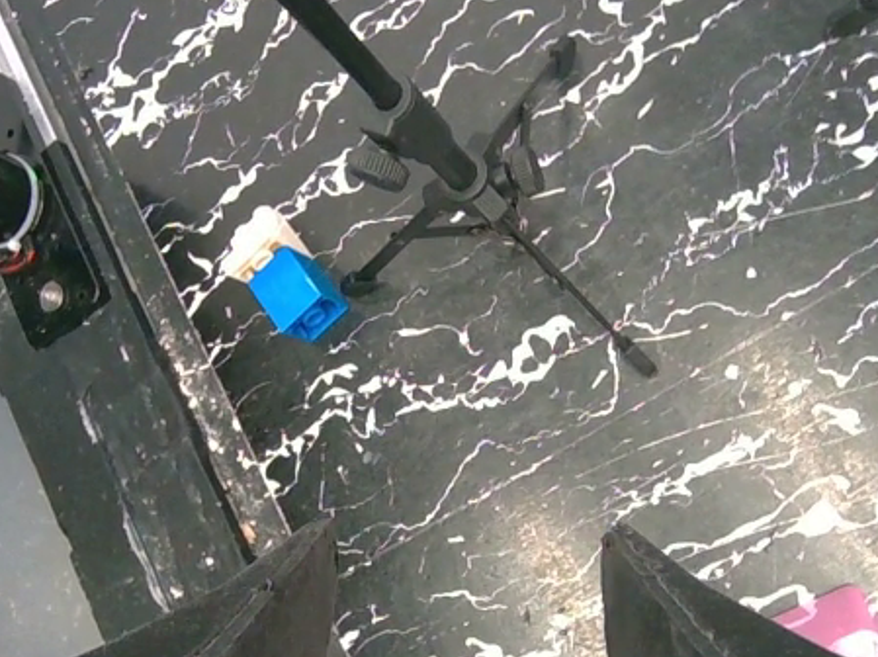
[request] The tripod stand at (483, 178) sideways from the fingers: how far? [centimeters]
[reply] Right 0.5 centimetres
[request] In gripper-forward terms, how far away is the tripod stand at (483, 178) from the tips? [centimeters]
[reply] 22.4 centimetres
